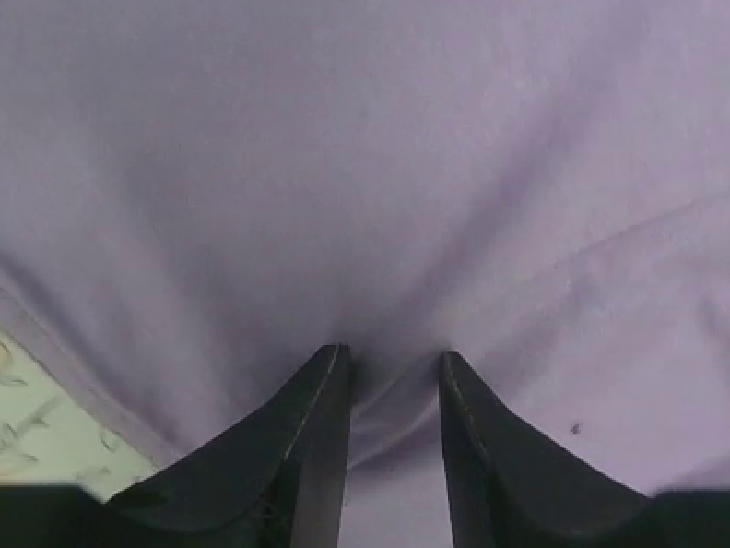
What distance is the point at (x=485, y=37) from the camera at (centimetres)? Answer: 12 cm
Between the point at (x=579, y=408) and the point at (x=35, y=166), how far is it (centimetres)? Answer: 12 cm
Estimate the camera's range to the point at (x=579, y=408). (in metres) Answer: 0.16 m
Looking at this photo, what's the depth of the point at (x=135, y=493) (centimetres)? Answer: 8 cm
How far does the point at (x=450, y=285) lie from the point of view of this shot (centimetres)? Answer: 14 cm
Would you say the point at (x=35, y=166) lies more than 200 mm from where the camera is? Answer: no
